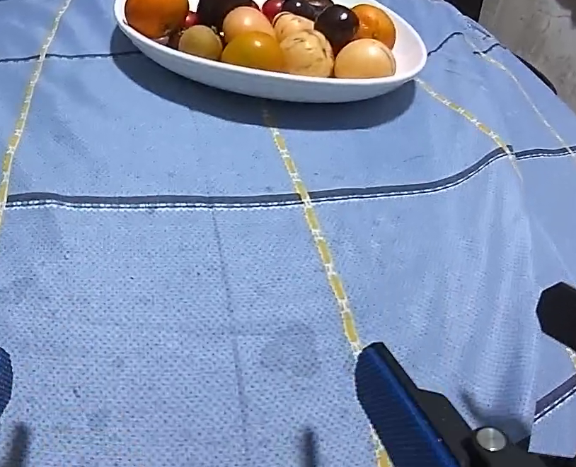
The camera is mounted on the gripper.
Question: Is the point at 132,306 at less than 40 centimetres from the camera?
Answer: Yes.

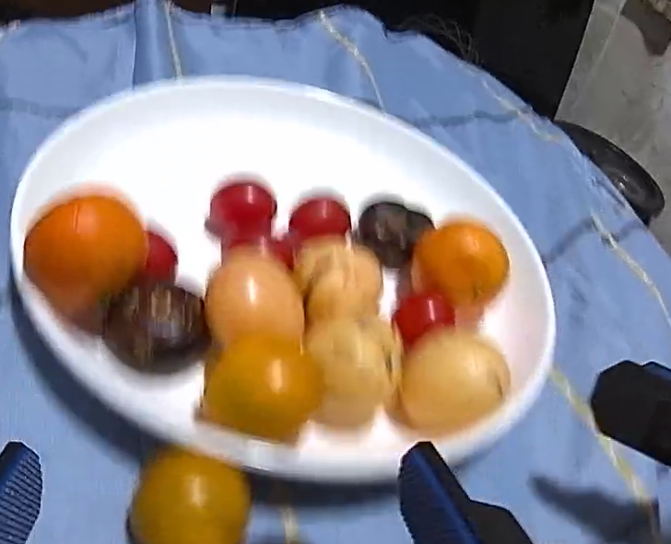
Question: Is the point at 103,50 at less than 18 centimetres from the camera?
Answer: No.

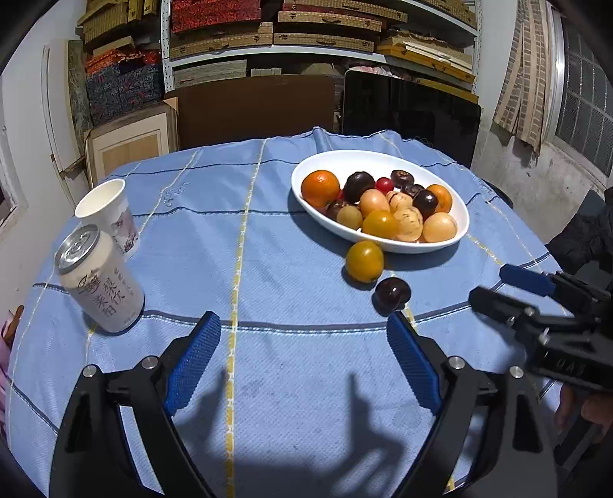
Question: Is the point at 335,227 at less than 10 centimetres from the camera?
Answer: No.

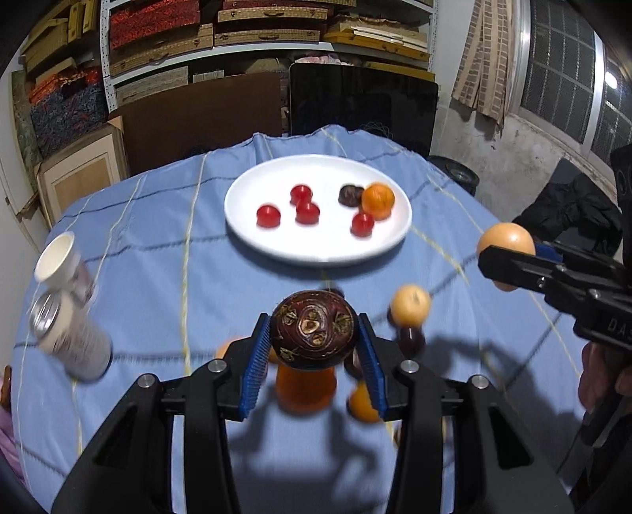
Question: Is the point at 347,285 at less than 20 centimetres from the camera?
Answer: No.

